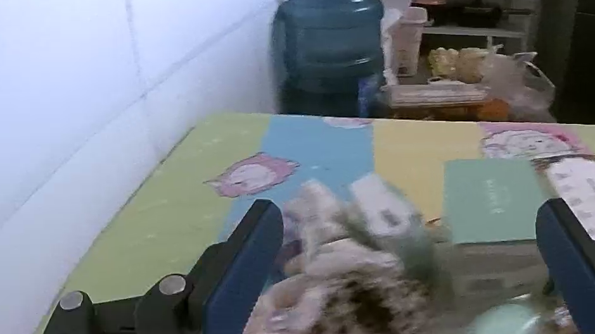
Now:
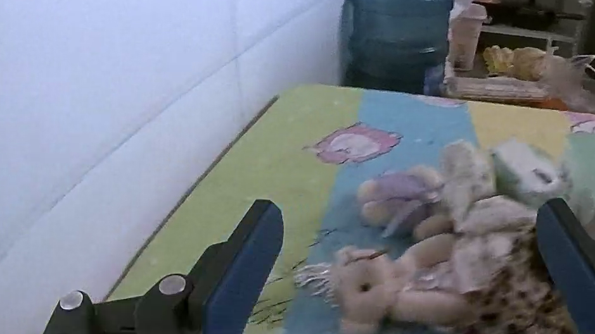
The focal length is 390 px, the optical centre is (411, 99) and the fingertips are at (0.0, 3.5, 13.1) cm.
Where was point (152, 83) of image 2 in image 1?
[56, 134]
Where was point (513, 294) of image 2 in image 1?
out of view
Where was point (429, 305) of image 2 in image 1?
out of view
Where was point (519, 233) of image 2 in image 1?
[341, 285]
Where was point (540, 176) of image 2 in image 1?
[387, 218]
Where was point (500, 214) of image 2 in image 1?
[342, 258]
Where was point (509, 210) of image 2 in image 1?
[351, 255]
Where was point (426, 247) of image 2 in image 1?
[285, 286]
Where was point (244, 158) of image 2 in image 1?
[148, 198]
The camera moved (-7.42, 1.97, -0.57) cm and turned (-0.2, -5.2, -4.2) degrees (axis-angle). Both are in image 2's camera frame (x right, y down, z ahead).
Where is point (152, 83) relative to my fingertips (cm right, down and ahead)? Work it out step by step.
Match in image 1: (56, 134)
Lens distortion: too large to triangulate
Depth by eye ≈ 24.4 cm
Right of the camera ≈ -19.3 cm
Down from the camera ≈ -1.2 cm
Offset = (right, down, depth) - fingertips = (-19.3, -1.2, 24.4) - (0.0, 3.5, 13.1) = (-19.3, -4.7, 11.3) cm
Would the fingertips close on that exact spot? no
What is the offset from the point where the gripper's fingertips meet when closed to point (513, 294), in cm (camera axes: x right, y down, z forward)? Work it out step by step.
Match in image 1: out of view, so can't triangulate
Depth by eye ≈ 14.9 cm
Right of the camera ≈ 4.4 cm
Down from the camera ≈ 8.4 cm
Offset = (right, down, depth) - fingertips = (4.4, 8.4, 14.9) - (0.0, 3.5, 13.1) = (4.4, 4.9, 1.8) cm
Would the fingertips close on that exact spot? no
